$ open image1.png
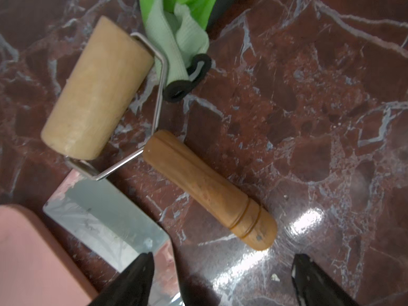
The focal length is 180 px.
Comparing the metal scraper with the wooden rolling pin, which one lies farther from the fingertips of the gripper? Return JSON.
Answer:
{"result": "metal scraper"}
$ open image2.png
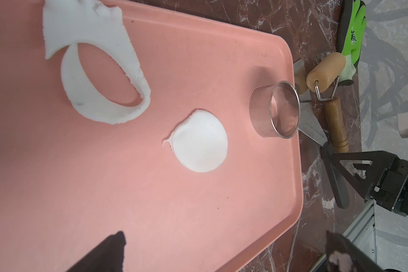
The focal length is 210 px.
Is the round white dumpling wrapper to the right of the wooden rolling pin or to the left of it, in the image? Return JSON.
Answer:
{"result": "left"}
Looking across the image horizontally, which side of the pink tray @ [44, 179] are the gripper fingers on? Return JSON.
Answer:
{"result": "right"}
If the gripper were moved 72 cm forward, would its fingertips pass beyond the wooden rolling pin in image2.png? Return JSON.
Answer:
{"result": true}
